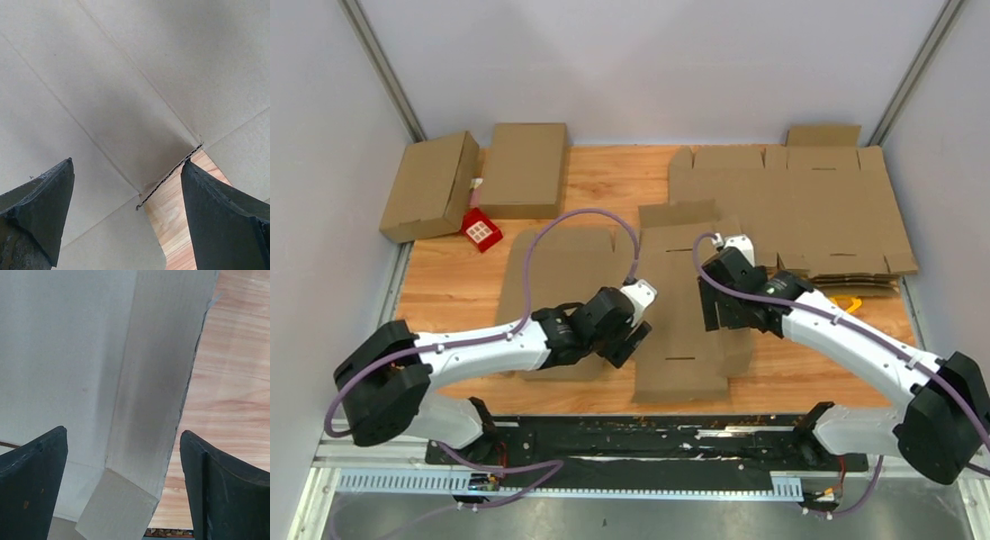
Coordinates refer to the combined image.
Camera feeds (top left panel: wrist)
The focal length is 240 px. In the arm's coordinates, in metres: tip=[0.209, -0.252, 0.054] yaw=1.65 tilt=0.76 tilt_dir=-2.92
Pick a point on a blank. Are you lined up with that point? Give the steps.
Blank: at (72, 73)
Spot straight below the gripper: (134, 152)
Offset right in the image ≈ -0.047 m
Offset up in the image ≈ 0.060 m
Image right, in the arm's axes = (cos(yaw), sin(yaw)) = (cos(1.65), sin(1.65)) = (-0.079, 0.997)
Image up, in the arm's axes = (-sin(yaw), cos(yaw)) = (-0.997, -0.079)
Move = offset right * image right + offset up * image up = -0.047 * (-0.079, 0.997) + 0.060 * (-0.997, -0.079) = (-0.056, -0.052) m
Target = tip + move = (0.209, -0.252) + (-0.056, -0.052) = (0.153, -0.304) m
Distance to move = sqrt((-0.056)^2 + (-0.052)^2) = 0.076 m
Lined up (within 0.02 m)? 0.076 >= 0.02, so no
